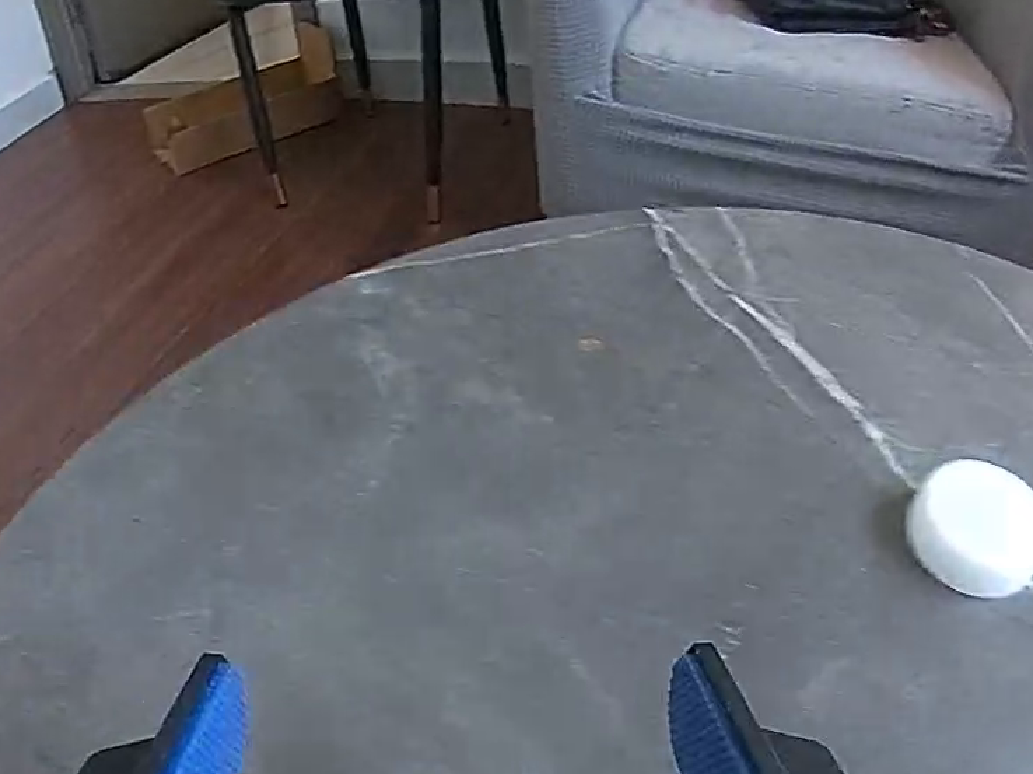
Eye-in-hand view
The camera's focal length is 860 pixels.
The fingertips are 0.056 meters off the table.
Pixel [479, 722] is 0.000 meters above the table.
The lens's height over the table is 0.172 meters.
